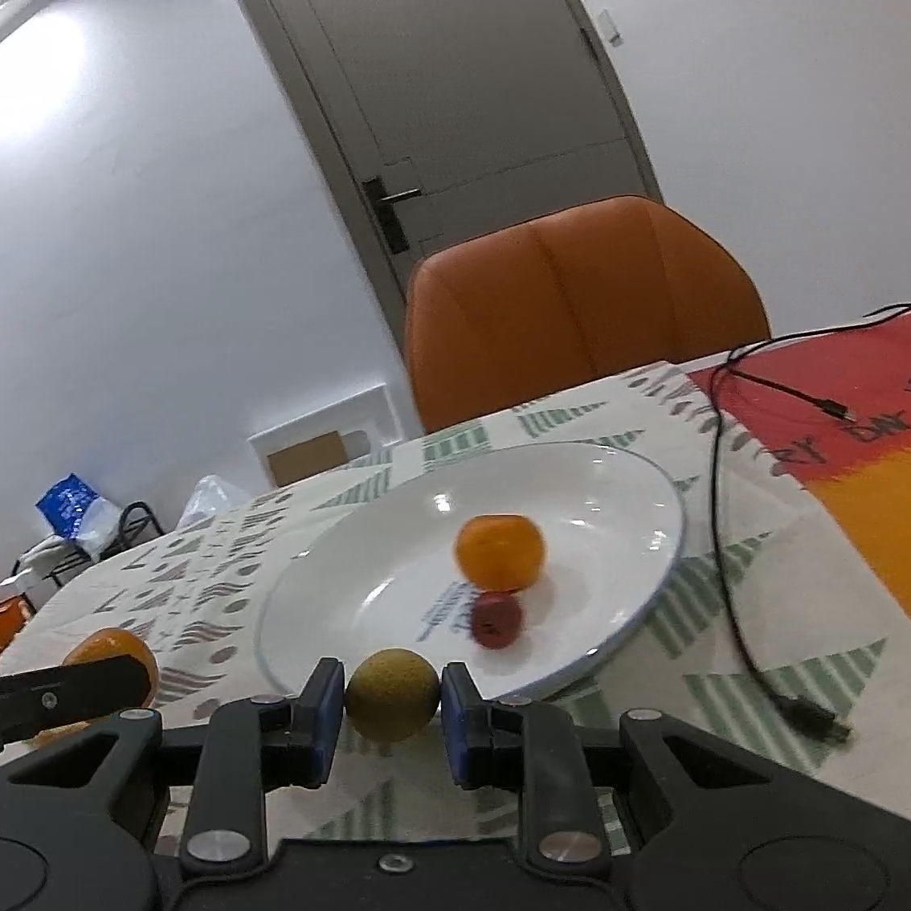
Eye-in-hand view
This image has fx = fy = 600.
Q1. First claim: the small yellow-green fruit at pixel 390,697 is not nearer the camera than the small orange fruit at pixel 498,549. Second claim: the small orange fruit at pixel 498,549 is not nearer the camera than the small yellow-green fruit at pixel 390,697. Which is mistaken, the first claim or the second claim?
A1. the first claim

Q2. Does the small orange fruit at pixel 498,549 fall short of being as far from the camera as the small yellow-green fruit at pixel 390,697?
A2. no

